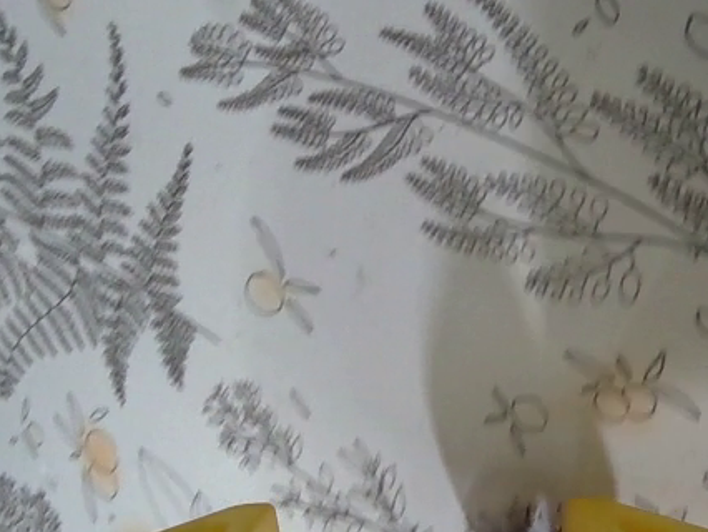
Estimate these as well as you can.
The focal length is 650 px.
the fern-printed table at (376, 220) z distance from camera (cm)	10.6
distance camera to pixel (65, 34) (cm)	13.6
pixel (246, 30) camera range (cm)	11.3
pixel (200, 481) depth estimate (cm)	14.0
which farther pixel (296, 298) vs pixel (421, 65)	pixel (296, 298)
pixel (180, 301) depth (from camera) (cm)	13.3
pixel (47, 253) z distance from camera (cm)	15.2
